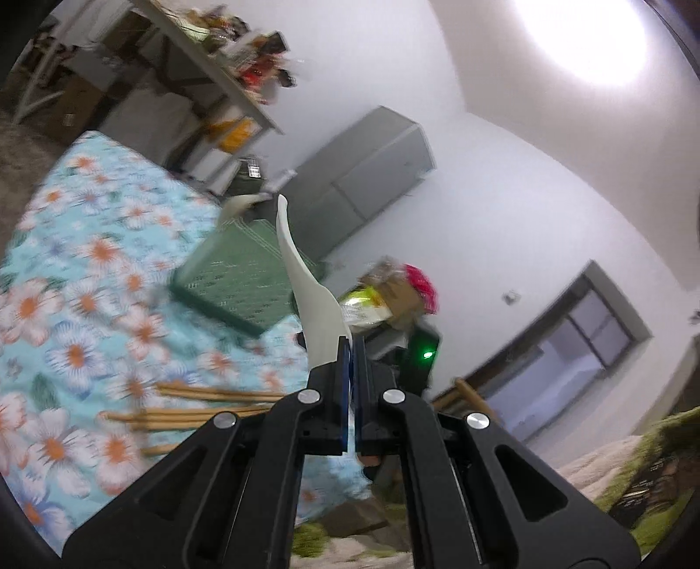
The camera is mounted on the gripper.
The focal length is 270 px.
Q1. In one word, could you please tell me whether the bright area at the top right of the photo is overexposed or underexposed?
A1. Overexposed

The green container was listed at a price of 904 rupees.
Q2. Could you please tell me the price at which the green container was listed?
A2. The green container was listed at 904 rupees.

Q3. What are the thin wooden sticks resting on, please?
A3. A light blue floral tablecloth

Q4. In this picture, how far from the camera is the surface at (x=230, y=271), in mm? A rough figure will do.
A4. 313 mm

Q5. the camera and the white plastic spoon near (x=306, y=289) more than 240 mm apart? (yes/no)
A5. no

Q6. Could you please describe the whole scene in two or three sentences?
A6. A black two-fingered gripper is holding a pale, curved, tapering object in a tilted indoor view. Behind it are a green container and several thin wooden sticks on a flowered cloth. Pale walls, a grey cabinet and cluttered items fill the background.

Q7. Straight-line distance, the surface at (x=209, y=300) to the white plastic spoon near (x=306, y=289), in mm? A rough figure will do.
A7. 244 mm

